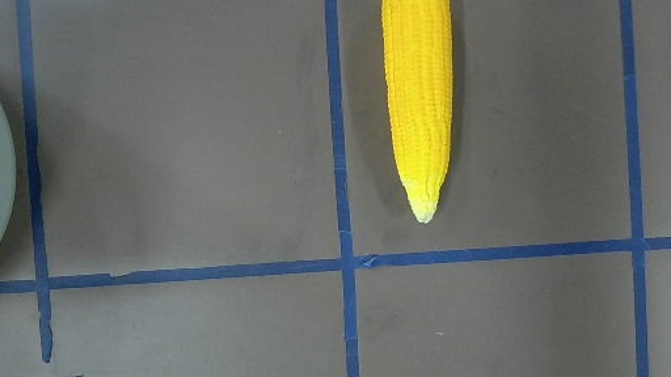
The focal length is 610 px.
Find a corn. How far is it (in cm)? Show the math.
Position in the image: (416, 4)
Endpoints: (389, 96), (451, 93)
Span in the image = √((451 − 389)² + (96 − 93)²) = 62 px
Actual span ≈ 4.6 cm
Depth = focal length × actual span ÷ span in the image = 610 × 4.6 ÷ 62 = 45.3 cm
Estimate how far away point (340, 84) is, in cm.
48.3
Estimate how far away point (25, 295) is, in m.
0.485
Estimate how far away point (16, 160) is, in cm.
47.9
